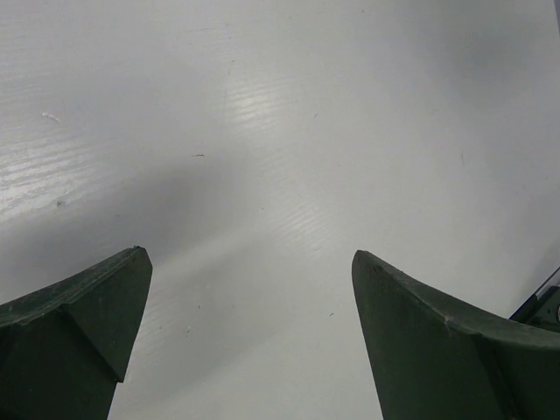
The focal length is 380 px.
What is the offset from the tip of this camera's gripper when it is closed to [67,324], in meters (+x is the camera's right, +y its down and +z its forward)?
(-0.038, 0.008, -0.063)

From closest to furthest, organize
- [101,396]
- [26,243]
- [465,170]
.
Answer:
1. [101,396]
2. [26,243]
3. [465,170]

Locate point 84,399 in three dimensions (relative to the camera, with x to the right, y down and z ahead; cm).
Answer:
(-5.0, 4.9, 9.4)

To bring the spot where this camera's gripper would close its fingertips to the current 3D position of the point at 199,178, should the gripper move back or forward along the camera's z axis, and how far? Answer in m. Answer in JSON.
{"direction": "forward", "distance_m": 0.107}

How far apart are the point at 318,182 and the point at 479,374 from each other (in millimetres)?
256

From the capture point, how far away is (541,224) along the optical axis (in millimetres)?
526

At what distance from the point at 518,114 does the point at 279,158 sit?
37.6cm

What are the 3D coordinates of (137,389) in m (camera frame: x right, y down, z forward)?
(-0.089, 0.112, 0.230)

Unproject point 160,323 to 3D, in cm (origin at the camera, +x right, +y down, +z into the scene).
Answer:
(-7.7, 7.3, 23.9)

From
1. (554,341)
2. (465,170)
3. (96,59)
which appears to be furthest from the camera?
(465,170)

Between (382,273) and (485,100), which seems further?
(485,100)

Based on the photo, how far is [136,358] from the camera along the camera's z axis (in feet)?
0.76

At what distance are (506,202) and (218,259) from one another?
388 millimetres

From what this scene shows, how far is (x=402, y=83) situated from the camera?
373 mm

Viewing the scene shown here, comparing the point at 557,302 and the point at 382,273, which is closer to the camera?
the point at 382,273

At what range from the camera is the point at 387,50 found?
0.36 metres

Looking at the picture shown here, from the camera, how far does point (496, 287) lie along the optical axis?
0.46m

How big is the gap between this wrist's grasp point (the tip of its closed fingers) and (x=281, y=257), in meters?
0.14

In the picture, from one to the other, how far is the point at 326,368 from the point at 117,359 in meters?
0.23

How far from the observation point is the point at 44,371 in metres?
0.08

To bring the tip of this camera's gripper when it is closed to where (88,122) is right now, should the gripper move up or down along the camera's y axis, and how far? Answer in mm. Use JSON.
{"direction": "up", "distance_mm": 70}

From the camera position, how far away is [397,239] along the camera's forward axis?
36.5 cm

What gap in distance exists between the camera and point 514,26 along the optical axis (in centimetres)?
49.4

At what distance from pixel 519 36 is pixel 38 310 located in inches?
23.87

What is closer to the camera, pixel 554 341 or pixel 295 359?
pixel 554 341

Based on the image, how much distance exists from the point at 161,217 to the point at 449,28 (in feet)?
1.22

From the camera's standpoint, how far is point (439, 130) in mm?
405
